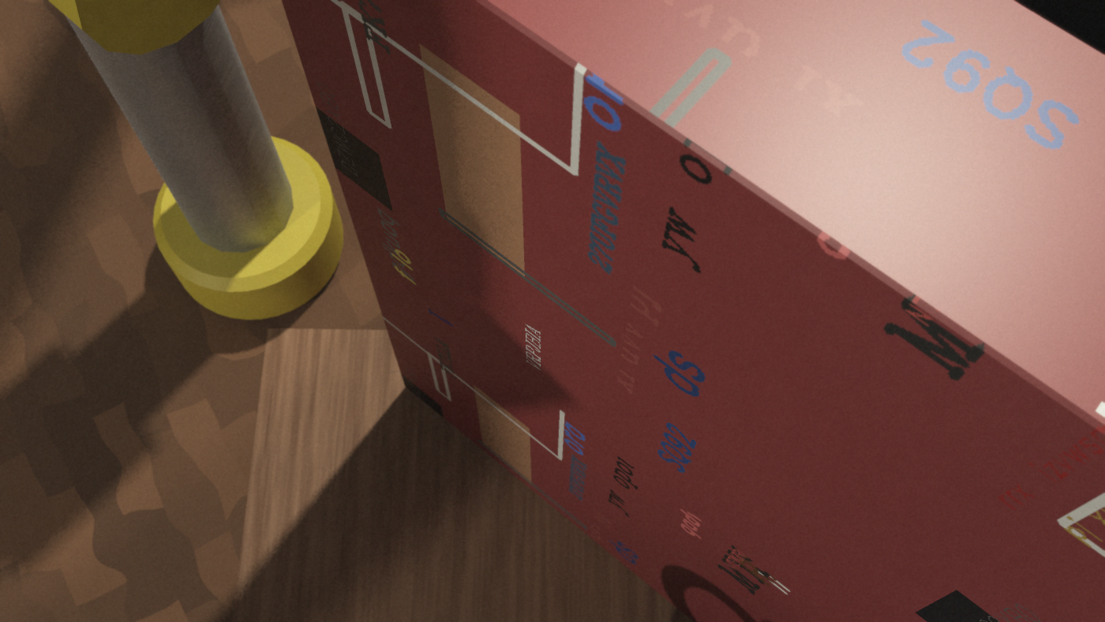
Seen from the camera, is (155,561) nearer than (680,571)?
No

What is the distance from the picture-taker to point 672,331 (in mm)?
233

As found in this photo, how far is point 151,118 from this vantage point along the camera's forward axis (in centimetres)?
36.0

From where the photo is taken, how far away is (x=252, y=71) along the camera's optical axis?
1.705 feet

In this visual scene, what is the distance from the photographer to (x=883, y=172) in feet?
0.568

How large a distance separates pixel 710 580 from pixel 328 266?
202mm

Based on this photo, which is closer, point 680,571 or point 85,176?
point 680,571

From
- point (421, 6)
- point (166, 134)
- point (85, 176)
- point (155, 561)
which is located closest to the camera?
point (421, 6)

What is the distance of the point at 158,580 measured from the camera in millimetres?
430

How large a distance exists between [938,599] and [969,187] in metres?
0.109

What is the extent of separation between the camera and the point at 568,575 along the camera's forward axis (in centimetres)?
43.2

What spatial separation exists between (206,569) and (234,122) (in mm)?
168

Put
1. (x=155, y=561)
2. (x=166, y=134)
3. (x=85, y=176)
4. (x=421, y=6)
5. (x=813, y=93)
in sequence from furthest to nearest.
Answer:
(x=85, y=176)
(x=155, y=561)
(x=166, y=134)
(x=421, y=6)
(x=813, y=93)

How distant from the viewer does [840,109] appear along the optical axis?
178 millimetres

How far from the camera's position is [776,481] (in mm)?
257

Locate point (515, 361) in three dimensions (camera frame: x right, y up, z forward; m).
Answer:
(-0.010, -0.014, 0.326)

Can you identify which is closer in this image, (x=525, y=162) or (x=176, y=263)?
(x=525, y=162)

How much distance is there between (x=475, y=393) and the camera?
1.273 ft

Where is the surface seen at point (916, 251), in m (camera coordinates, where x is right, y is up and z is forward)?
(0.052, 0.009, 0.168)

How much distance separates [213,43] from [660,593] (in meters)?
0.244

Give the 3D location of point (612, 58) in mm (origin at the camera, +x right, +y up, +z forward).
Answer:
(9, 39, 181)

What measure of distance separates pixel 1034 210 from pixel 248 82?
28.4 cm

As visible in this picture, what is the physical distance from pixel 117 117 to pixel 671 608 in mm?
315
